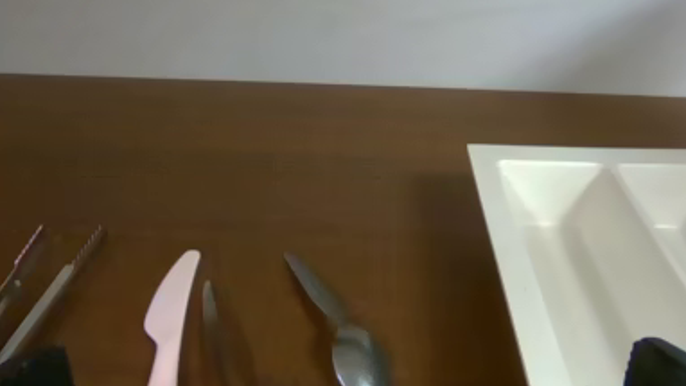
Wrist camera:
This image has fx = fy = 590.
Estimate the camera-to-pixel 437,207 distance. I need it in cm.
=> 43.1 cm
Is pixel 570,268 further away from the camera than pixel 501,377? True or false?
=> true
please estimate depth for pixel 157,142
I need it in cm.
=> 51.2 cm
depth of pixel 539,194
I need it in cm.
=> 39.9 cm
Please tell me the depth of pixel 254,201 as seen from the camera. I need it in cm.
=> 43.5 cm
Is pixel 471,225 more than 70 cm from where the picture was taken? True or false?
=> false
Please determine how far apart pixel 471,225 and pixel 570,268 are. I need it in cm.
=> 7.3 cm
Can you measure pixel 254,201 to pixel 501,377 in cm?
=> 21.7 cm
